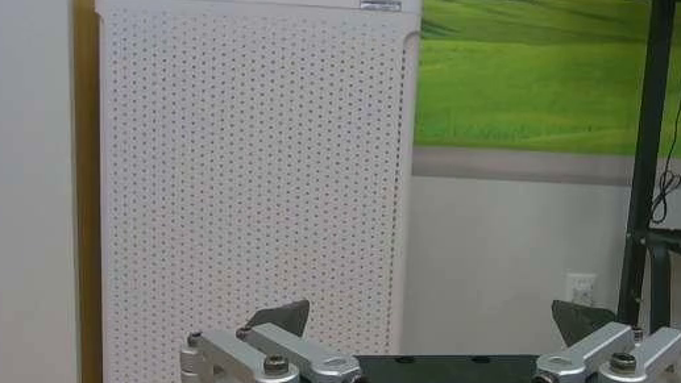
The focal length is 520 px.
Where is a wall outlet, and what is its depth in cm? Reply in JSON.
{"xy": [580, 283], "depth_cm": 147.1}
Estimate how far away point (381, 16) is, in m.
0.877
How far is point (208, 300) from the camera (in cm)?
94.2
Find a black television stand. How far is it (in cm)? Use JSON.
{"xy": [644, 240], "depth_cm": 126.0}
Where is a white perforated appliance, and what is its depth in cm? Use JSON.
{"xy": [258, 98], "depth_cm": 89.5}
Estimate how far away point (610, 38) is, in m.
1.389
